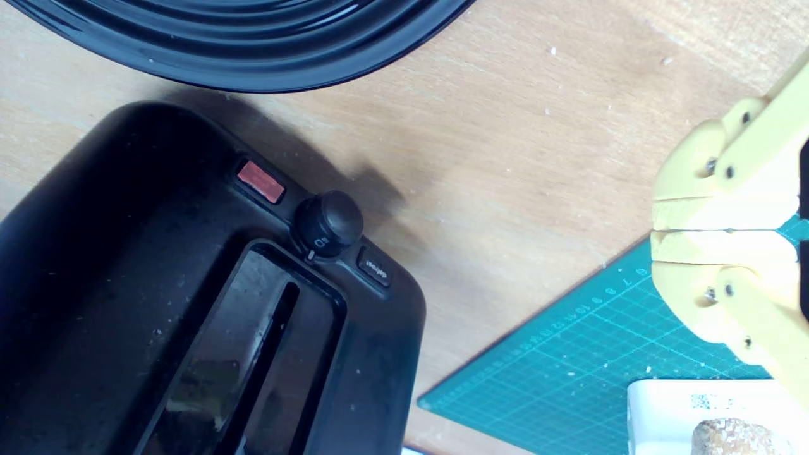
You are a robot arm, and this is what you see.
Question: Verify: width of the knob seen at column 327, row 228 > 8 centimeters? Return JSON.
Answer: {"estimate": false}

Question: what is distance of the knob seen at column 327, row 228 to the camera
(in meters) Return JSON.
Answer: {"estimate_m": 0.253}

